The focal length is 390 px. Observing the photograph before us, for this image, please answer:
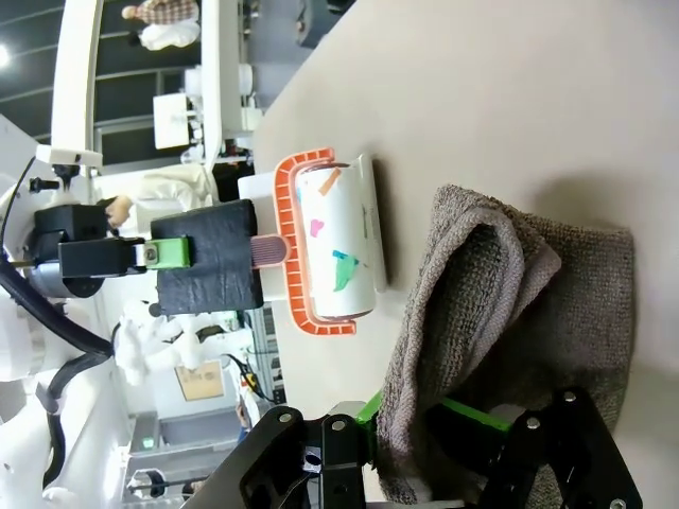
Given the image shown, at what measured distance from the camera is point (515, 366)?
135 millimetres

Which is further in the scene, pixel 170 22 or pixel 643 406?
pixel 170 22

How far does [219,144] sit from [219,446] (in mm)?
4476

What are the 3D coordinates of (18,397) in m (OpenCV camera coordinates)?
(-2.371, 0.986, 2.083)

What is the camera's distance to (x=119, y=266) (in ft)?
0.824

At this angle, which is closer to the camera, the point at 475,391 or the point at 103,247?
the point at 475,391

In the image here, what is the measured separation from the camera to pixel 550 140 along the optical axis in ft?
0.465

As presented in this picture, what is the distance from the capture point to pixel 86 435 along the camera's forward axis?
130.49 inches

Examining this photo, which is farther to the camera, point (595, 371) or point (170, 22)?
point (170, 22)

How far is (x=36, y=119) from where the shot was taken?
412.4 cm

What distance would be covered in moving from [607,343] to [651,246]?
39 mm

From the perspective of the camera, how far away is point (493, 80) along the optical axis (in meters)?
0.163

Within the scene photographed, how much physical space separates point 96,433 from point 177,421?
159.0 centimetres

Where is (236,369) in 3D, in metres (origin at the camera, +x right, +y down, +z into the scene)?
(-0.676, 0.715, 2.550)

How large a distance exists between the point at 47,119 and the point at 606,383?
6288mm

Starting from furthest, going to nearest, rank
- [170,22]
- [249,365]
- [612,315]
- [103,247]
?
[170,22] → [249,365] → [103,247] → [612,315]

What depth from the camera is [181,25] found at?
4.178 metres

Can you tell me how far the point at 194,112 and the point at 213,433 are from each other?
4.271 metres

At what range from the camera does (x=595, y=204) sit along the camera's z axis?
126 millimetres

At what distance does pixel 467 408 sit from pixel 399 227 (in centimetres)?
17.7

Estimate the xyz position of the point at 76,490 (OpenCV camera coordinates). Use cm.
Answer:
(-237.8, 207.7, 256.5)

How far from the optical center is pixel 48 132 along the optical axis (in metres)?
4.243

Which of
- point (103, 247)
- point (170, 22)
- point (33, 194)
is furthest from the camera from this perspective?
point (170, 22)
